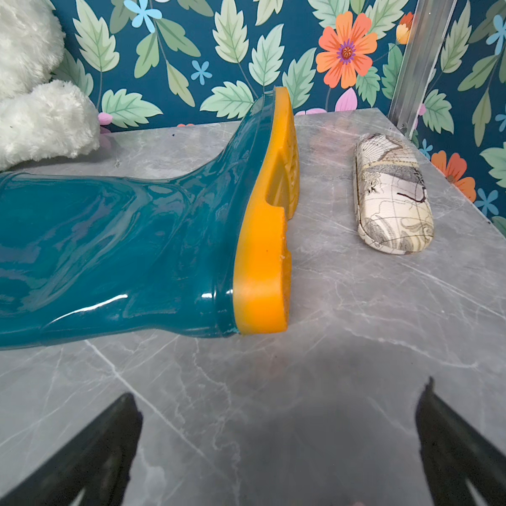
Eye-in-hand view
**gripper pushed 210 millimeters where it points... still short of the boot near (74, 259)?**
no

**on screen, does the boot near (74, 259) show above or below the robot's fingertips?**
above

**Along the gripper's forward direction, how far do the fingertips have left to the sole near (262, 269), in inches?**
2.8

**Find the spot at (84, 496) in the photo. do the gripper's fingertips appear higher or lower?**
higher

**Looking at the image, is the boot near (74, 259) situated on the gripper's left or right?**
left

